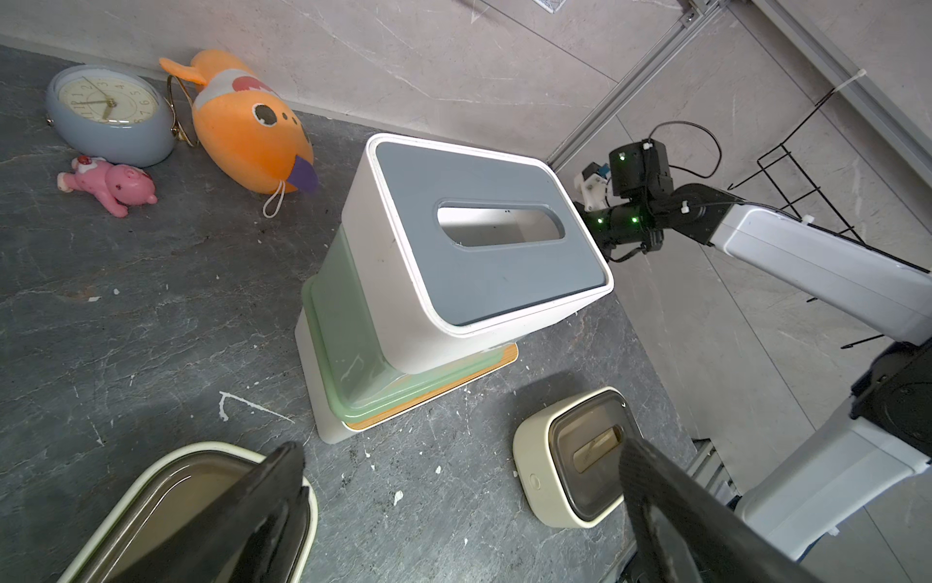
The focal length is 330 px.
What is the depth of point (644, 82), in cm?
74.9
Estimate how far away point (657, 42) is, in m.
0.700
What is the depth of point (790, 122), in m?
0.576
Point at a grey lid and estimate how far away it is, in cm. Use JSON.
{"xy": [483, 282], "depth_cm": 18.0}
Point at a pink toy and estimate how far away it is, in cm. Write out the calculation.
Position in the image: (121, 183)
Edges: (100, 202), (118, 164)
Apparent size = √((118 − 100)² + (202 − 164)²) = 42 px
Real size ≈ 3.7 cm
Distance = focal length × real size ÷ apparent size = 330 × 3.7 ÷ 42 = 29.1 cm
